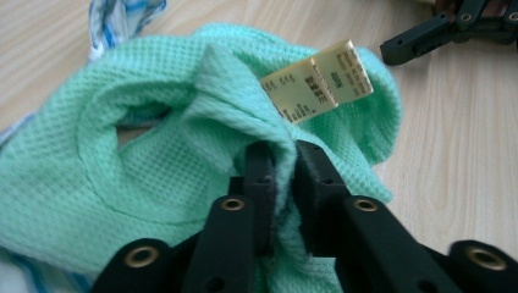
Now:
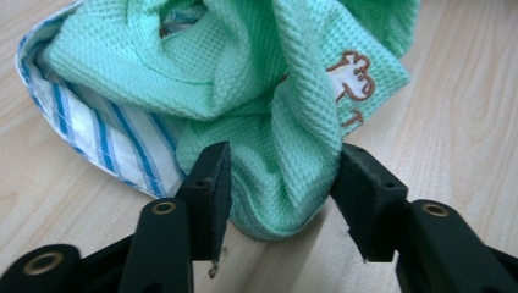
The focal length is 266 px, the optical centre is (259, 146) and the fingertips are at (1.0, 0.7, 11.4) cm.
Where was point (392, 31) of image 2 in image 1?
[374, 138]
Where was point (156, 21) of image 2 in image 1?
[114, 138]
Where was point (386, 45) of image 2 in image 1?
[367, 151]
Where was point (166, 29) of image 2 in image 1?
[125, 129]
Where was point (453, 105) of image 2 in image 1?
[419, 194]
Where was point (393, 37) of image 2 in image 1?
[375, 144]
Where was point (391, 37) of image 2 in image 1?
[373, 143]
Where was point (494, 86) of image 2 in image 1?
[449, 169]
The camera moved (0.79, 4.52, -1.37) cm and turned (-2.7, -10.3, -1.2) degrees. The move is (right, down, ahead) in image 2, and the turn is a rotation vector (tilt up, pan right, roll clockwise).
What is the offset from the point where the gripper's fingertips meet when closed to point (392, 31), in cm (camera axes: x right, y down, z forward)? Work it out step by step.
Same point in image 1: (374, 138)
Lens distortion: small
With the camera's turn undone = (374, 138) rotated by (2.7, 10.3, 1.2) degrees = (437, 127)
Shift in y = 127 - 31 = 96 px
Pixels from centre = 127 - 146 = -19 px
Depth = (focal length · move down - pixels from centre · move ahead) / shift = (266 · 4.52 - (-19) · (-1.37)) / 96 = (1202.32 - 26.03) / 96 = 1176.29 / 96 = 12.3 cm
Right of the camera ≈ 6.3 cm
Down from the camera ≈ -5.4 cm
From the fingertips = (right, down, depth) - fingertips = (6.3, -5.4, 12.3) - (1.0, 0.7, 11.4) = (5.3, -6.1, 0.9) cm
If I closed now, would that point be between the fingertips? no
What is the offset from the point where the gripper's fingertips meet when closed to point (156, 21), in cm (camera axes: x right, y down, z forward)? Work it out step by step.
Same point in image 1: (114, 138)
Lens distortion: small
With the camera's turn undone = (114, 138) rotated by (2.7, 10.3, 1.2) degrees = (171, 124)
Shift in y = 124 - 21 = 103 px
Pixels from centre = 124 - 146 = -22 px
Depth = (focal length · move down - pixels from centre · move ahead) / shift = (266 · 4.52 - (-22) · (-1.37)) / 103 = (1202.32 - 30.14) / 103 = 1172.18 / 103 = 11.4 cm
Right of the camera = (x - centre x) · depth / focal length = (156 - 259) · 11.4 / 266 = -4.4 cm
Down from the camera = (y - centre y) · depth / focal length = (21 - 146) · 11.4 / 266 = -5.4 cm
From the fingertips = (right, down, depth) - fingertips = (-4.4, -5.4, 11.4) - (1.0, 0.7, 11.4) = (-5.4, -6.1, 0.0) cm
If I closed now, would that point be between the fingertips? no
